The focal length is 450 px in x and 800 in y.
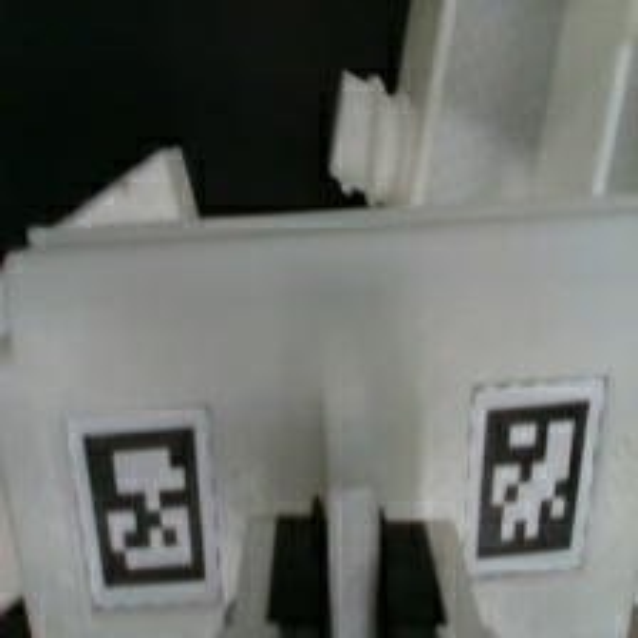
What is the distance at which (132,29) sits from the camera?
0.179 meters

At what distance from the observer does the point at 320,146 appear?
0.188m

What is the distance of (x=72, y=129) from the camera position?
182mm

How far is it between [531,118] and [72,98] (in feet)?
0.621

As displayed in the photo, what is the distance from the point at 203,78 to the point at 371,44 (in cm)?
6.9

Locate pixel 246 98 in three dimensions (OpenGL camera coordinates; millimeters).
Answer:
(-32, 50, -185)

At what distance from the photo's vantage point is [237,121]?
0.186 meters

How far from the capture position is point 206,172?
18.7cm

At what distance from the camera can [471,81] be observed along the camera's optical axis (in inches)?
7.46

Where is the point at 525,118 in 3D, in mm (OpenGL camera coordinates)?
(86, 47, -193)

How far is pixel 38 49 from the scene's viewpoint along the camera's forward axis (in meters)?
0.177

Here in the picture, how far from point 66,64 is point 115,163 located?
0.090 feet

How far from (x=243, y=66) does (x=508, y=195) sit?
0.118 metres

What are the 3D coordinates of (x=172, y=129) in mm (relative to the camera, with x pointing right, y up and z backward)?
(-62, 42, -184)

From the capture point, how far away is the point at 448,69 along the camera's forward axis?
0.188 metres

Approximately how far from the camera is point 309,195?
19.0cm

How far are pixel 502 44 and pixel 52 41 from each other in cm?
18.2

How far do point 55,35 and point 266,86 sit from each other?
8.3cm
